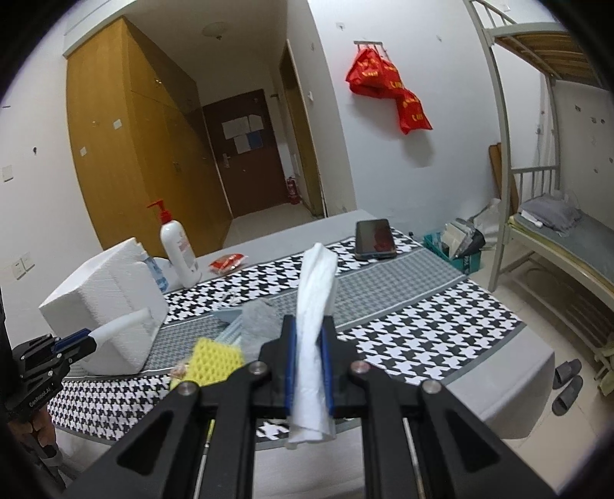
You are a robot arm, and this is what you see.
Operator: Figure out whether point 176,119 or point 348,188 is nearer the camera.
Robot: point 348,188
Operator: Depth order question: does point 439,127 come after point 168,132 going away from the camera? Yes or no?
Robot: No
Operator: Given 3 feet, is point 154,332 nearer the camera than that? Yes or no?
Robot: Yes
